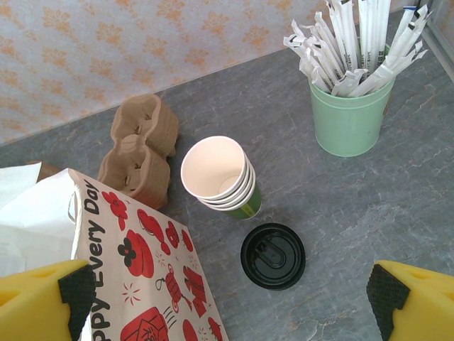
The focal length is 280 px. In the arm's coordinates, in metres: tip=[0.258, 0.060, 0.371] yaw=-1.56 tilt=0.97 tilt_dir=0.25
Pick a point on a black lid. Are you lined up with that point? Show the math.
Black lid: at (273, 256)
Spot straight below the gripper: (314, 300)
Gap right in the image ≈ -0.046 m
Gap up in the image ≈ 0.059 m
Image right, in the arm's axes = (cos(yaw), sin(yaw)) = (cos(-1.56), sin(-1.56)) = (0.011, -1.000)
Image up, in the arm's axes = (-sin(yaw), cos(yaw)) = (1.000, 0.011)
Move = gap right × image right + gap up × image up = -0.046 × (0.011, -1.000) + 0.059 × (1.000, 0.011) = (0.058, 0.047) m
Target = tip + move = (0.258, 0.060) + (0.058, 0.047) = (0.316, 0.107) m
Length of the move = √(0.058² + 0.047²) = 0.075 m
Lined up (within 0.02 m)? 0.075 ≥ 0.02, so no
